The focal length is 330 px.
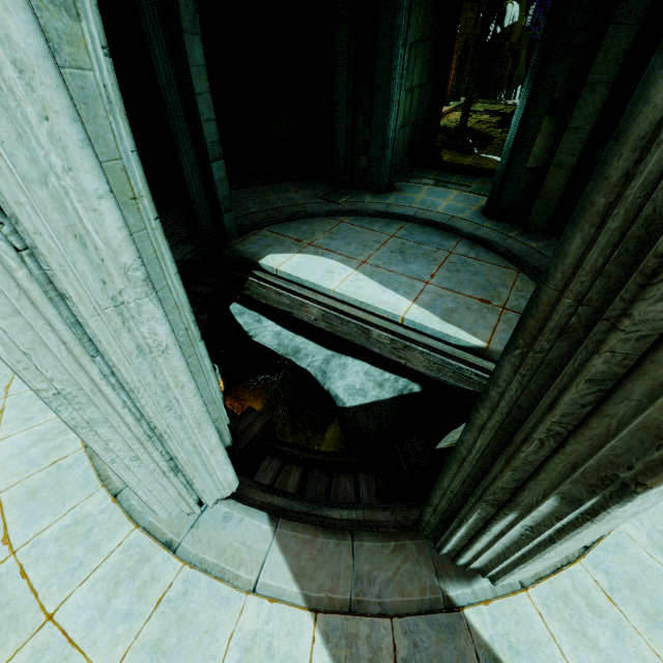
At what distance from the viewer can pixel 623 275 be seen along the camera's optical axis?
1.28 meters

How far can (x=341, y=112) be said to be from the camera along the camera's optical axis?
1001cm

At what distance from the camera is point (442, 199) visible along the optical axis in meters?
10.7

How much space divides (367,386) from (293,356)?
6.93 feet

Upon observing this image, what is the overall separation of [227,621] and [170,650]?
1.68 ft

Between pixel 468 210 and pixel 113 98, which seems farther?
pixel 468 210

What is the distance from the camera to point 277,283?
7.66 metres

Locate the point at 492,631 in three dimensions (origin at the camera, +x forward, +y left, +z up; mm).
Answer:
(3105, -1509, -2809)

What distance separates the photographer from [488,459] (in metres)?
2.34

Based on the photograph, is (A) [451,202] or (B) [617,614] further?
(A) [451,202]

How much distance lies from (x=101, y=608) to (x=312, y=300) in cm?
550

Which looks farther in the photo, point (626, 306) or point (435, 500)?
point (435, 500)

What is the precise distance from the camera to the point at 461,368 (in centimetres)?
588

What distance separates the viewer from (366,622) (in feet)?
10.3

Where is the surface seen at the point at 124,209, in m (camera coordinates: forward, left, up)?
(2.12, 1.32, 0.78)

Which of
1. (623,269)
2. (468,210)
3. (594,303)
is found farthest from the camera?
(468,210)

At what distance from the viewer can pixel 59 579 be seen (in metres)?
3.39

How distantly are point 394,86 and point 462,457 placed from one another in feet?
33.3

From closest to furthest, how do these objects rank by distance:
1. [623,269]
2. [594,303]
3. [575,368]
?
1. [623,269]
2. [594,303]
3. [575,368]

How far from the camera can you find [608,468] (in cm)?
183

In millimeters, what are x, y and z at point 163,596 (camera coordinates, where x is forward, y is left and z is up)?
(3291, 1671, -2628)

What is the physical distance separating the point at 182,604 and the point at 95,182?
378cm

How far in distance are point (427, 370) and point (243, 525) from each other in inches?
162
